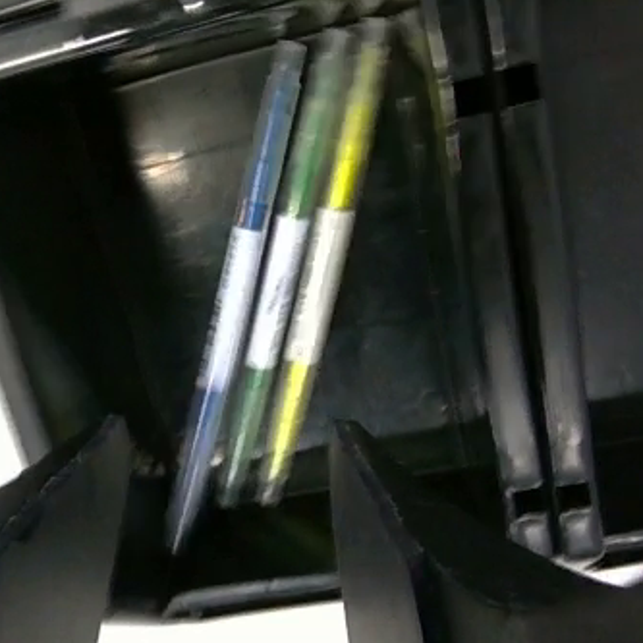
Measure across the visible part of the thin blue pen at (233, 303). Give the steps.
Real span ≈ 16.1 cm
Edge pixels: (177, 553), (292, 43)
Span in the image = √((292 - 177)² + (553 - 43)²) = 523 px
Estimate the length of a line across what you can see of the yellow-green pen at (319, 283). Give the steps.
Real span ≈ 15.3 cm
Edge pixels: (268, 502), (381, 20)
Span in the image = √((381 - 268)² + (502 - 20)²) = 495 px
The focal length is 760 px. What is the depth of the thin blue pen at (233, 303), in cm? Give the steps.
Depth = focal length × real span / span in the image = 760 × 16.1 / 523 = 23.4 cm
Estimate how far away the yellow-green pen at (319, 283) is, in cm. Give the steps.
Depth = focal length × real span / span in the image = 760 × 15.3 / 495 = 23.5 cm
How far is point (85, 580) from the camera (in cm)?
11.7
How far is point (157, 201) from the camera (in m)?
0.235
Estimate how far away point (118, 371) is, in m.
0.230
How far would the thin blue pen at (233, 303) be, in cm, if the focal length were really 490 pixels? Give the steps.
Depth = focal length × real span / span in the image = 490 × 16.1 / 523 = 15.1 cm
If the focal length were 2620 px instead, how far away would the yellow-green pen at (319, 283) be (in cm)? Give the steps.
Depth = focal length × real span / span in the image = 2620 × 15.3 / 495 = 81.0 cm
